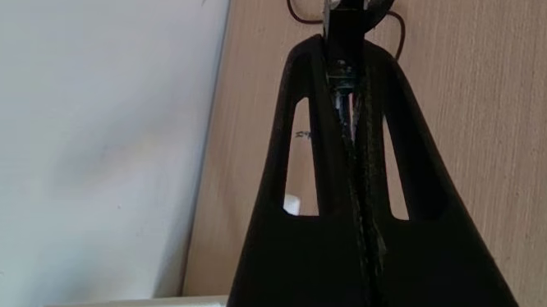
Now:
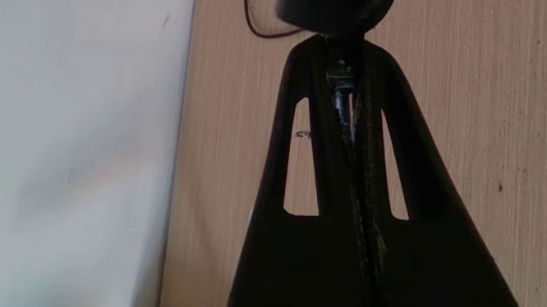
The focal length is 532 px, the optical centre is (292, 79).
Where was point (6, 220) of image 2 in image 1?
[39, 193]
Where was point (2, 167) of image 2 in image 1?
[37, 139]
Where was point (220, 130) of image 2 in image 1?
[254, 116]
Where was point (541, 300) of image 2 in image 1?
out of view
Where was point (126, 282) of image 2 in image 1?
[152, 263]
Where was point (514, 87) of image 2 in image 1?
out of view
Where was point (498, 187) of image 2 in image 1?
out of view
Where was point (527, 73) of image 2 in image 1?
out of view
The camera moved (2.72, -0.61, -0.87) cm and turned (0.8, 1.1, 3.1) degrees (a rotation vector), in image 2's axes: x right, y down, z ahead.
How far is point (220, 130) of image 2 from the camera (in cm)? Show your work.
Match in image 1: (254, 116)
Lens distortion: small
Without the rotation = (254, 116) rotated by (-0.8, -1.1, -3.1) degrees = (246, 126)
Shift in x = 246 − 220 = 26 px
Pixels from centre = 246 − 292 = -46 px
Depth = (focal length × move right − pixels from centre × move ahead) ÷ shift = (532 × 2.72 − (-46) × (-0.87)) ÷ 26 = (1447.04 − 40.02) ÷ 26 = 1407.02 ÷ 26 = 54.1 cm
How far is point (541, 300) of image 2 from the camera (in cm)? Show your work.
Match in image 1: out of view, so can't triangulate
Depth by eye ≈ 34.5 cm
